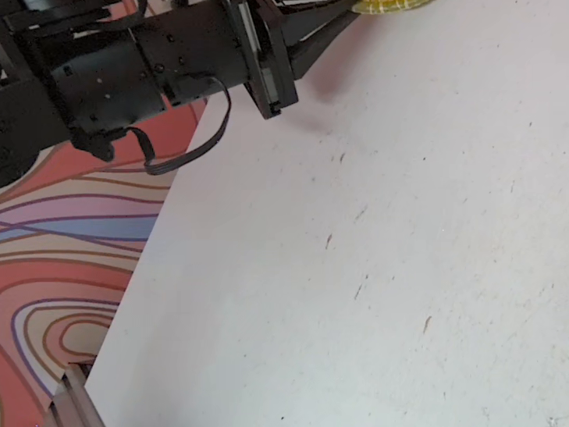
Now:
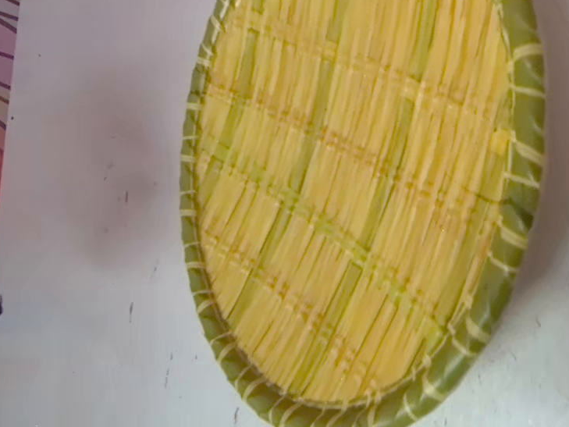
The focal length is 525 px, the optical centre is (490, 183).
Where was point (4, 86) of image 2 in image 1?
hidden
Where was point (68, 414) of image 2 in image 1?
[235, 315]
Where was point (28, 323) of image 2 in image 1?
[204, 241]
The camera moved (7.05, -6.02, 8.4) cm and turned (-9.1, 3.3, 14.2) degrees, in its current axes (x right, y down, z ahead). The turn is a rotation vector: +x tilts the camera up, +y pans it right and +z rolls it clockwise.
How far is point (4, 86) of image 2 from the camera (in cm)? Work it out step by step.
Same point in image 1: hidden, so can't triangulate
Estimated depth ≈ 54.0 cm
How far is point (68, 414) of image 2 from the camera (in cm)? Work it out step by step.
Same point in image 1: (235, 315)
Lens distortion: small, but non-square pixels can throw off triangulation
Estimated depth ≈ 35.1 cm
